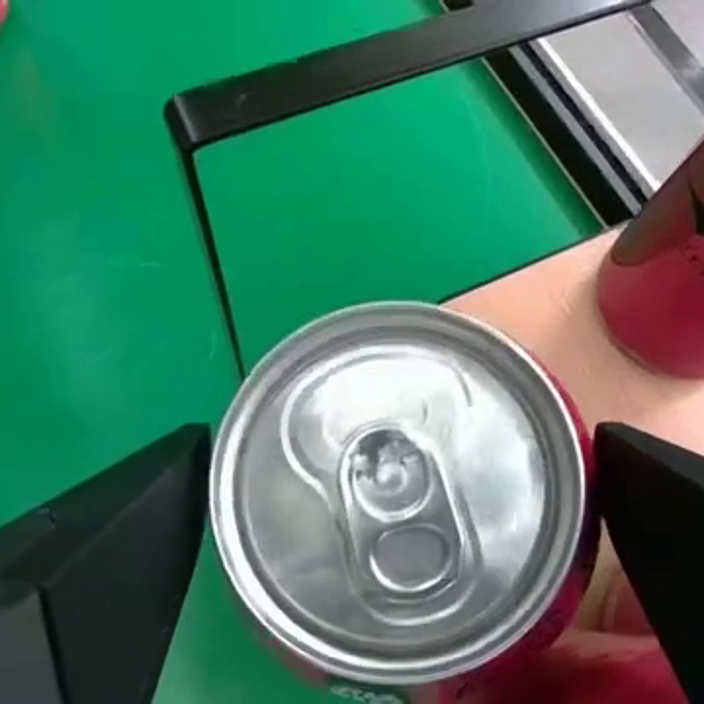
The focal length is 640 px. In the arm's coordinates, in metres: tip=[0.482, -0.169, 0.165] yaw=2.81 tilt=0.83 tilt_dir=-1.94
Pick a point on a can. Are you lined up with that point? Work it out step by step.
Can: at (399, 513)
Where the gripper would land if lowered vertically: (417, 457)
Error right in the image ~ -0.004 m
Error up in the image ~ -0.013 m
Image right, in the arm's axes = (cos(yaw), sin(yaw)) = (cos(2.81), sin(2.81)) = (-0.946, 0.326)
Image up, in the arm's axes = (-sin(yaw), cos(yaw)) = (-0.326, -0.946)
Move = error right * image right + error up * image up = -0.004 * (-0.946, 0.326) + (-0.013) * (-0.326, -0.946) = (0.008, 0.011) m
Target = tip + move = (0.482, -0.169) + (0.008, 0.011) = (0.490, -0.158) m
Distance to move = sqrt(0.008**2 + 0.011**2) = 0.014 m
Lined up (within 0.02 m)? 0.014 < 0.02, so yes
